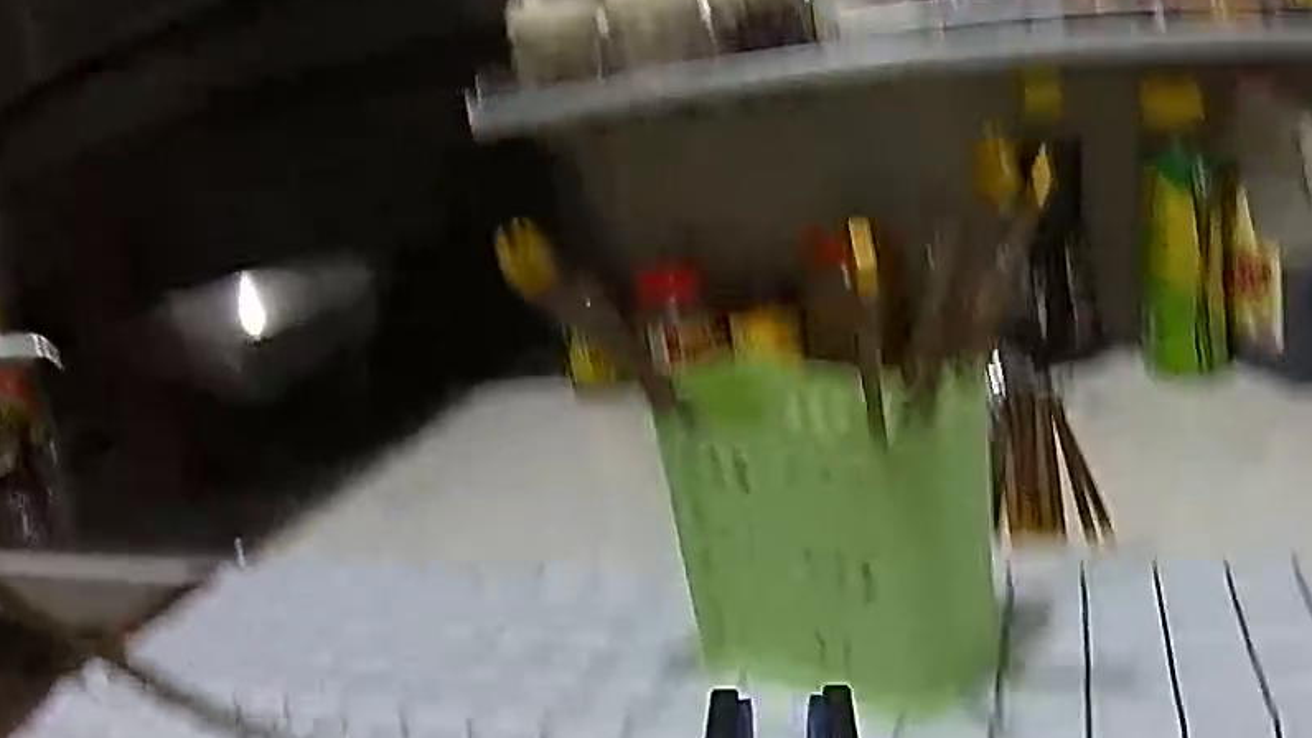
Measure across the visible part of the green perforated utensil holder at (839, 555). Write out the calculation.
Physical span ≈ 14.0 cm
Edges: (680, 544), (991, 524)
Span in the image = √((991 - 680)² + (544 - 524)²) = 312 px
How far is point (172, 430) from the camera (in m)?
0.858
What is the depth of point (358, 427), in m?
0.908
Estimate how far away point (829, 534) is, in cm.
41.5
